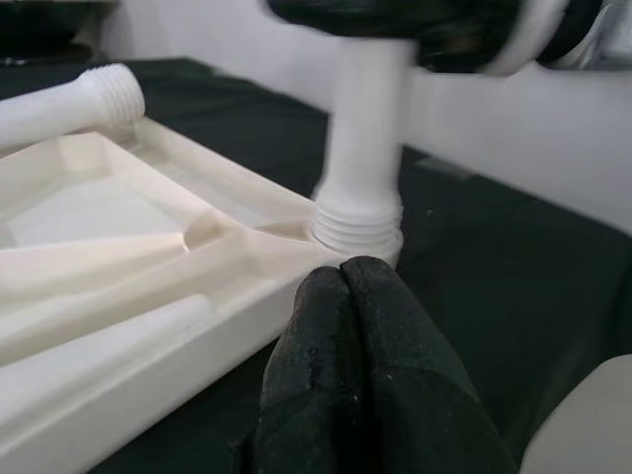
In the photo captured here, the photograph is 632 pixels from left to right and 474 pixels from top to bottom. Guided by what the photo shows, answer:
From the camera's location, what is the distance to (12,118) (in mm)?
318

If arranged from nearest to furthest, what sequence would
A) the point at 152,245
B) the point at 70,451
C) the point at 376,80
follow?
1. the point at 70,451
2. the point at 376,80
3. the point at 152,245

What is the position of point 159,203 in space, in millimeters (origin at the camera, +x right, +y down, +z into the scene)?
(-121, -23, 297)

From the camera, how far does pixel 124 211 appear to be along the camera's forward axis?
29.0 cm

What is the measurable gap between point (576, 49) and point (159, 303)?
230 millimetres

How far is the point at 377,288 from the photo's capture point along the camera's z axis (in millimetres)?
77

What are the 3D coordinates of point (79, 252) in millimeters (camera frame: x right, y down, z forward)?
(-135, 10, 222)

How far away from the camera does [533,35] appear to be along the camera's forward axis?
0.537 ft

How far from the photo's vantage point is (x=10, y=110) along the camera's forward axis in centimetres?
32.1

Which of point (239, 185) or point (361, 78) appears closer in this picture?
point (361, 78)

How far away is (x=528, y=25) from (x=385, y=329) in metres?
0.154

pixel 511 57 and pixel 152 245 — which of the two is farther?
pixel 152 245

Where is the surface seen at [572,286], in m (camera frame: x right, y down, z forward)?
(0.168, 0.035, 0.273)

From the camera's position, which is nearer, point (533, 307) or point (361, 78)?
point (361, 78)

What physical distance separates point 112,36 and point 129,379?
3.506 ft

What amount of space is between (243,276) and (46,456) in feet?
0.406

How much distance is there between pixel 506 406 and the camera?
196 mm

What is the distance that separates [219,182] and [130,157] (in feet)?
0.236

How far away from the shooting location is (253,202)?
1.030 feet

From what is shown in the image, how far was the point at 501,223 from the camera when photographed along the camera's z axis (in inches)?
13.24

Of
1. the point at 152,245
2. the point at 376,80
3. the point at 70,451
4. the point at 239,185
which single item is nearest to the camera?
the point at 70,451

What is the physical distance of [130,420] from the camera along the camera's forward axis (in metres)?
0.159

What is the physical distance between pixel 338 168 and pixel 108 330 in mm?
133
